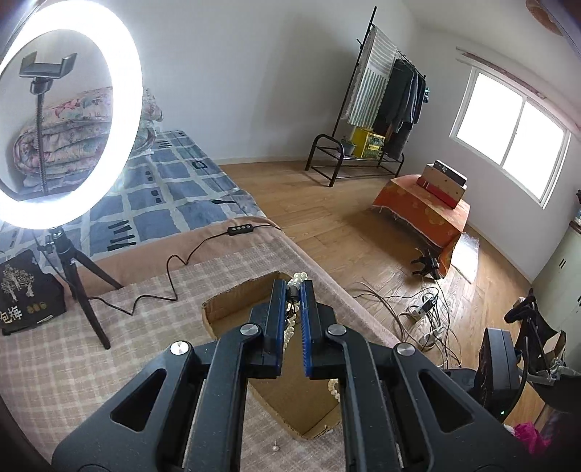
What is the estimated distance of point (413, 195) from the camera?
1428 mm

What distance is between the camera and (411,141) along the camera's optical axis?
2735 mm

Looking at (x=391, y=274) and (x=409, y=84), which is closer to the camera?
(x=391, y=274)

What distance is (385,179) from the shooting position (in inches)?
100.78

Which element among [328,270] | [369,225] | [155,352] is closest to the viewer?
[155,352]

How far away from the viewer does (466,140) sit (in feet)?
7.349

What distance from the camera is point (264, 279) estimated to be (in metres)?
0.396

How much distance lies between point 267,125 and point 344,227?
3.491 ft

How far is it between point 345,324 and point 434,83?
11.405ft

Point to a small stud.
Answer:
(275, 446)

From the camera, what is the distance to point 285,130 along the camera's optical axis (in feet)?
6.123

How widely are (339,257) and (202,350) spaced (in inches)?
43.50

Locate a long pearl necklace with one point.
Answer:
[299,280]

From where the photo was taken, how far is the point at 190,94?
1166 millimetres

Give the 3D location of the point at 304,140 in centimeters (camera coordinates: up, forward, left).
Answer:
(87.5, 209.1, -13.5)

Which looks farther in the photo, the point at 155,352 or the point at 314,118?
the point at 314,118

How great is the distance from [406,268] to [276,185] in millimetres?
1058

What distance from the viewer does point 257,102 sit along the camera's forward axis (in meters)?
1.524

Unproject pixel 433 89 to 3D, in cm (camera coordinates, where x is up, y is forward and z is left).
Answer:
(199.6, 224.5, -202.9)
